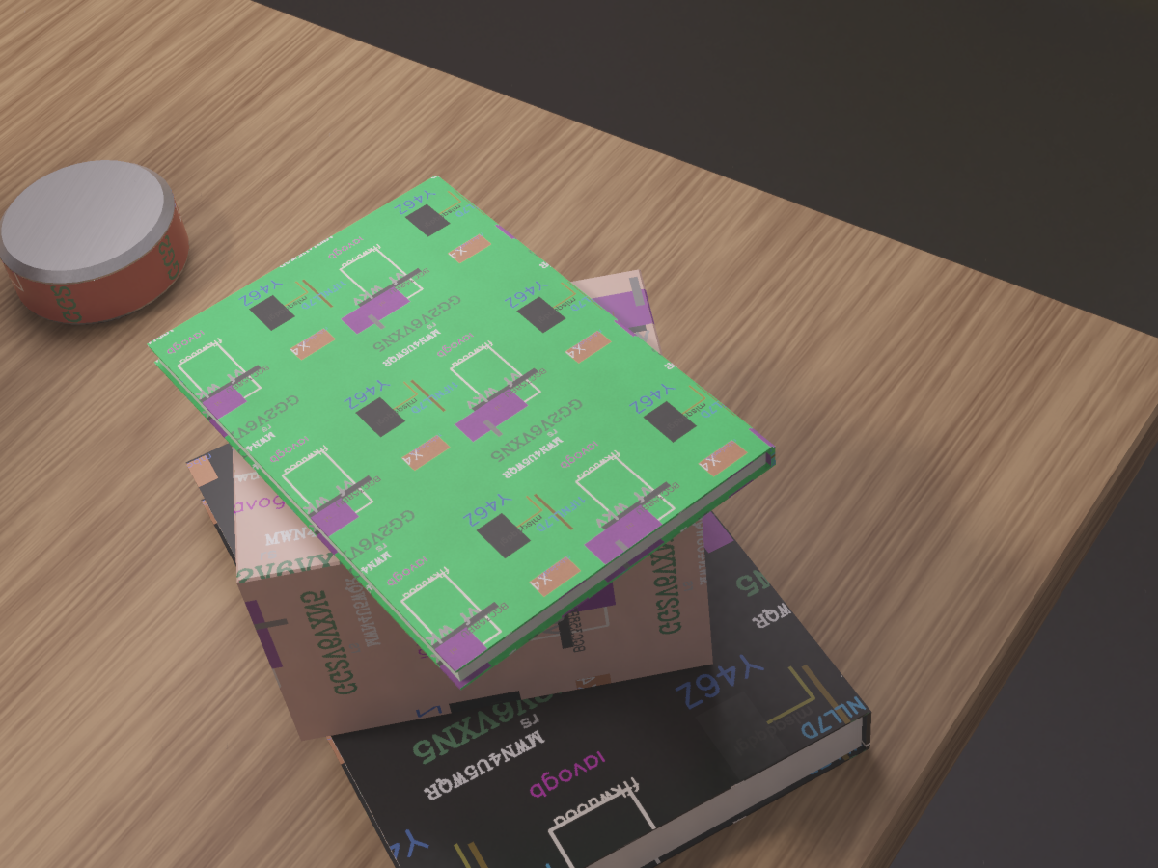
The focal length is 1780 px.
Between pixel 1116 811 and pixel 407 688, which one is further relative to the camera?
pixel 1116 811

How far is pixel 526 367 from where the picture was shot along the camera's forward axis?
60.7cm

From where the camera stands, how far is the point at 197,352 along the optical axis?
0.63 metres

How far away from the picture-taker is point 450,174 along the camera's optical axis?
88.5cm

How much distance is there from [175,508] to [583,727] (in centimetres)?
22.4

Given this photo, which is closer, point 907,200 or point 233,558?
point 233,558

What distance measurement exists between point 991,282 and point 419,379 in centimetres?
31.0

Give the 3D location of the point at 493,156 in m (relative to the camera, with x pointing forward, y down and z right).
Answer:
(0.890, -0.138, -0.043)

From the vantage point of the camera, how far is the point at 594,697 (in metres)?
0.65

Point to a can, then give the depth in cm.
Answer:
(94, 242), 82.4 cm

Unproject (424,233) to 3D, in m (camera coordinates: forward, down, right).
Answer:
(0.657, -0.074, -0.057)

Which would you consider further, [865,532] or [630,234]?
[630,234]

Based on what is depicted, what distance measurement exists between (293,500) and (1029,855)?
844 mm

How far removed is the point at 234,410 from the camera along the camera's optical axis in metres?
0.61

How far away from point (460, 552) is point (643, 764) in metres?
0.12

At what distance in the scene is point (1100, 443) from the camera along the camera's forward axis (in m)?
0.73

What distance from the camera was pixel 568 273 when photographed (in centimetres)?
83.0

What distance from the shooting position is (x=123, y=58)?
38.45 inches
